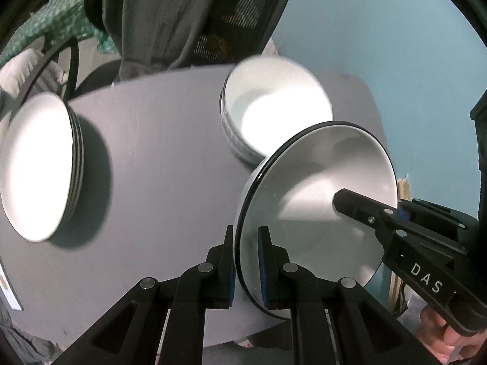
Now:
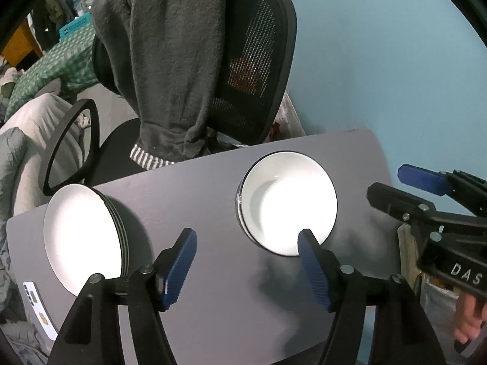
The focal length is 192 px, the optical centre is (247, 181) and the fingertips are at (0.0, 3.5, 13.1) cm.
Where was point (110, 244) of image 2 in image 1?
[65, 161]
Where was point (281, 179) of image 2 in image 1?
[271, 92]
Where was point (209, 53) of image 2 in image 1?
out of view
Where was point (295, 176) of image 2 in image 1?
[287, 88]
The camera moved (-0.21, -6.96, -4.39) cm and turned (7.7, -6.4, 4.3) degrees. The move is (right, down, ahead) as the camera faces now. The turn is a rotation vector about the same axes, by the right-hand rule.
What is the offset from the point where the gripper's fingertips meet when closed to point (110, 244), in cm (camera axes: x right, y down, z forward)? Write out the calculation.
Same point in image 1: (65, 161)
Lens distortion: too large to triangulate
Estimated depth ≈ 19.5 cm
Right of the camera ≈ -18.0 cm
Down from the camera ≈ 8.2 cm
Offset = (right, down, depth) − fingertips = (-18.0, 8.2, 19.5) − (0.0, 3.5, 13.1) = (-18.0, 4.7, 6.4) cm
Would the fingertips close on that exact spot? no
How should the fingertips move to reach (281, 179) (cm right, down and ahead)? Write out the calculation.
Same point in image 1: (271, 92)
Lens distortion: too large to triangulate
Estimated depth ≈ 22.8 cm
Right of the camera ≈ 4.2 cm
Down from the camera ≈ -0.3 cm
Offset = (right, down, depth) − fingertips = (4.2, -0.3, 22.8) − (0.0, 3.5, 13.1) = (4.2, -3.8, 9.7) cm
Would the fingertips close on that exact spot? no
